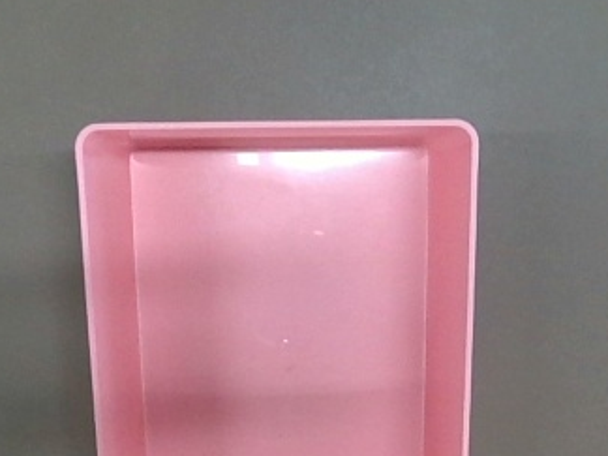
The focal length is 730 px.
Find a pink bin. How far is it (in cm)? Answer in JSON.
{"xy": [278, 267], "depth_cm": 54.7}
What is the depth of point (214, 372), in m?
0.562
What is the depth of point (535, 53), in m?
0.523
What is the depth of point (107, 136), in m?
0.447
